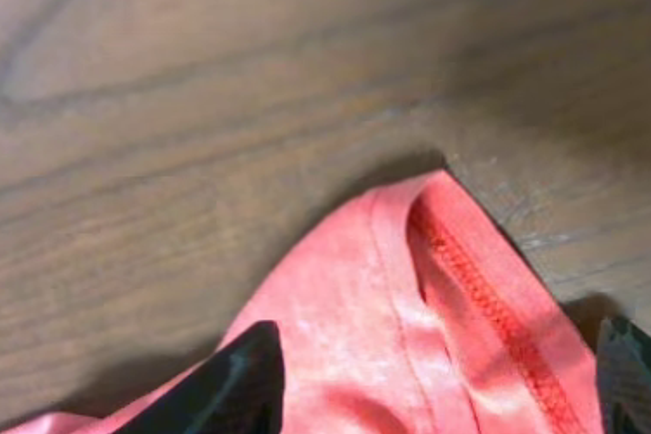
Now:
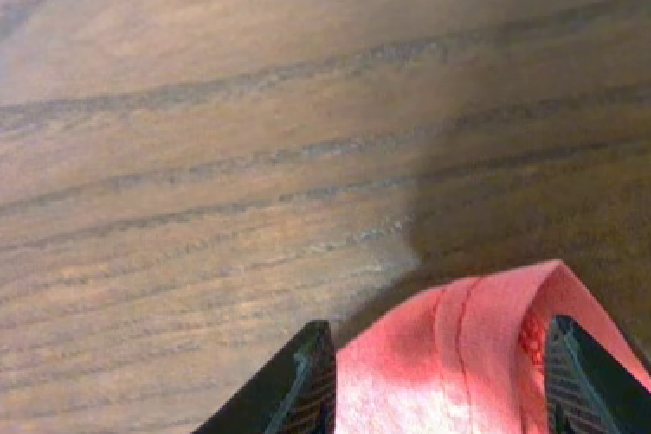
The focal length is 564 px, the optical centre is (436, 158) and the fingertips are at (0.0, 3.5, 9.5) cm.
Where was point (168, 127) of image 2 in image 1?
[156, 105]
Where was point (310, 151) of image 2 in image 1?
[264, 113]
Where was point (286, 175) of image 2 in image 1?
[248, 133]
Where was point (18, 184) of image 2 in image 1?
[40, 161]
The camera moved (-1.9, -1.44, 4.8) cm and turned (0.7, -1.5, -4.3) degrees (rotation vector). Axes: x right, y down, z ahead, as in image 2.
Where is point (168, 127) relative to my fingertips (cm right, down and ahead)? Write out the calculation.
In image 1: (156, 105)
Lens distortion: small
Corrected for the turn = (156, 105) rotated by (-0.7, 1.5, 4.3) degrees = (179, 93)
Shift in y = 93 - 127 = -34 px
Pixels from centre = 93 - 158 = -65 px
Depth = (focal length × move down - pixels from centre × move ahead) / shift = (564 × (-1.44) - (-65) × 4.8) / (-34) = (-812.16 - (-312)) / (-34) = -500.16 / (-34) = 14.7 cm
Right of the camera = (x - centre x) × depth / focal length = (168 - 436) × 14.7 / 564 = -7.0 cm
Down from the camera = (y - centre y) × depth / focal length = (127 - 158) × 14.7 / 564 = -0.8 cm
From the fingertips = (right, down, depth) - fingertips = (-7.0, -0.8, 14.7) - (0.0, 3.5, 9.5) = (-7.0, -4.3, 5.2) cm
Between the fingers? no
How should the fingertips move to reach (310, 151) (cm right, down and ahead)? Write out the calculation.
In image 1: (264, 113)
Lens distortion: small
Corrected for the turn = (264, 113) rotated by (-0.7, 1.5, 4.3) degrees = (284, 108)
Shift in y = 108 - 151 = -43 px
Pixels from centre = 108 - 158 = -50 px
Depth = (focal length × move down - pixels from centre × move ahead) / shift = (564 × (-1.44) - (-50) × 4.8) / (-43) = (-812.16 - (-240)) / (-43) = -572.16 / (-43) = 13.3 cm
Right of the camera = (x - centre x) × depth / focal length = (310 - 436) × 13.3 / 564 = -3.0 cm
Down from the camera = (y - centre y) × depth / focal length = (151 - 158) × 13.3 / 564 = -0.2 cm
From the fingertips = (right, down, depth) - fingertips = (-3.0, -0.2, 13.3) - (0.0, 3.5, 9.5) = (-3.0, -3.7, 3.8) cm
Between the fingers? no
